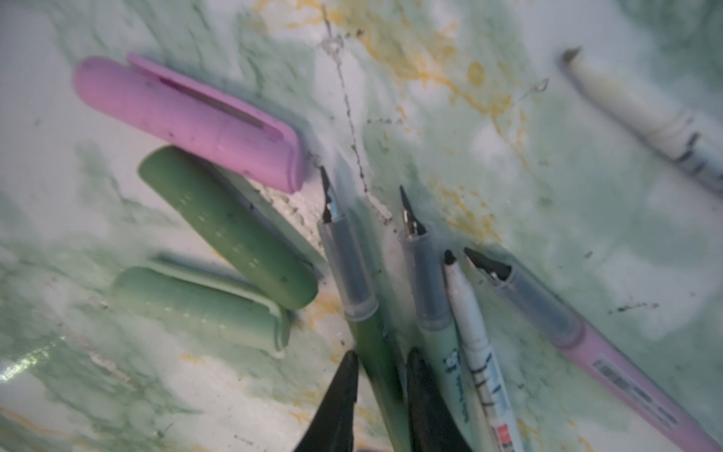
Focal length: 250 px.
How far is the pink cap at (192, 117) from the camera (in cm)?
6.2
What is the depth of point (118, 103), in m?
0.065
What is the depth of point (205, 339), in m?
0.101
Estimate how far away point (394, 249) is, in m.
0.083
